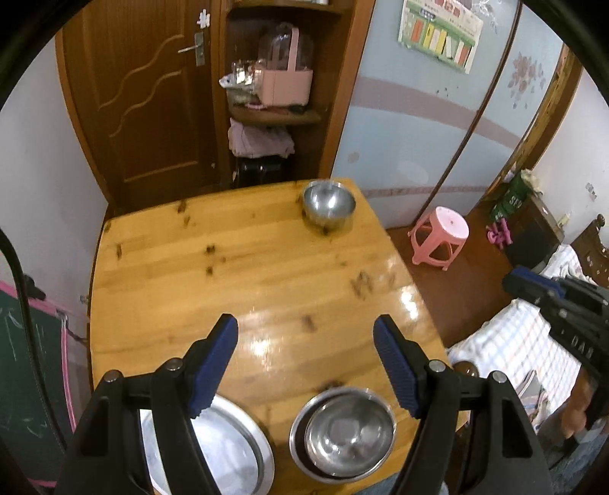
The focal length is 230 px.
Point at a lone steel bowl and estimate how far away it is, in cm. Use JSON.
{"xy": [329, 204], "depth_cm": 48.8}
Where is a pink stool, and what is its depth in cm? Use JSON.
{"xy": [440, 238], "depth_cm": 113.5}
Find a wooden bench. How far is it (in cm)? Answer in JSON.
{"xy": [228, 274], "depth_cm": 41.0}
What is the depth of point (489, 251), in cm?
152.1
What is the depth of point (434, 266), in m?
1.341
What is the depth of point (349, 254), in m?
0.467
